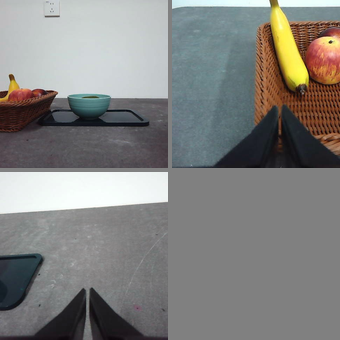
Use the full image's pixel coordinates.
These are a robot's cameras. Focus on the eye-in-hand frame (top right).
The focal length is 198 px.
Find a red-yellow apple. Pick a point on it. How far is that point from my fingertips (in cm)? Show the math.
Where the fingertips would meet: at (281, 111), depth ≈ 12.3 cm
Red-yellow apple: at (328, 60), depth ≈ 29.0 cm
Forward = object depth − fingertip depth = 29.0 − 12.3 = 16.7 cm
Right of the fingertips ≈ 6.9 cm
Down from the fingertips ≈ -3.4 cm
Distance = √(forward² + right² + down²) = √(16.7² + 6.9² + (-3.4)²) = 18.4 cm
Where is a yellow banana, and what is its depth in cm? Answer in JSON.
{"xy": [287, 50], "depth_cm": 32.8}
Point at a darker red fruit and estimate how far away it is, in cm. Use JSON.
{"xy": [338, 34], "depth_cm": 35.3}
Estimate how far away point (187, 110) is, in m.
0.28
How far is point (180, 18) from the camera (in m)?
0.60
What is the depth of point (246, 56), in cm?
41.7
